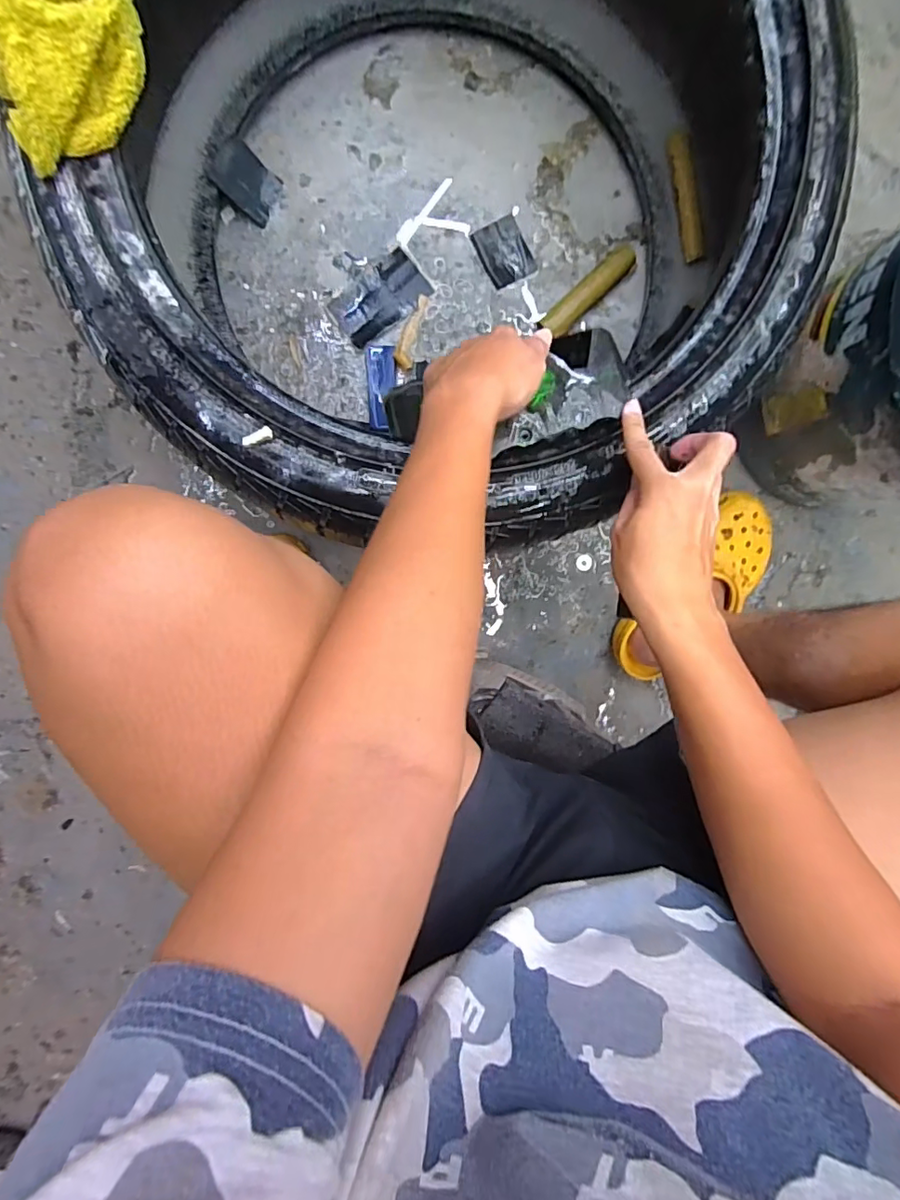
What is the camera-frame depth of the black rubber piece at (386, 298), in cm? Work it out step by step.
Edges: (337, 326), (419, 268)
Physical span parallel to the image plane ~ 12.2 cm
Span in pixels = sqrt((419 - 337)**2 + (326 - 268)**2) = 100 px
Focal length ~ 530 px
Distance from the camera = focal length * physical span / span in pixels = 530 * 12.2 / 100 = 64.7 cm
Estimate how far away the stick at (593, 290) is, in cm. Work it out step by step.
Edges: (548, 331), (634, 249)
Physical span parallel to the image plane ~ 14.5 cm
Span in pixels = sqrt((634 - 548)**2 + (331 - 249)**2) = 119 px
Distance from the camera = focal length * physical span / span in pixels = 530 * 14.5 / 119 = 64.6 cm
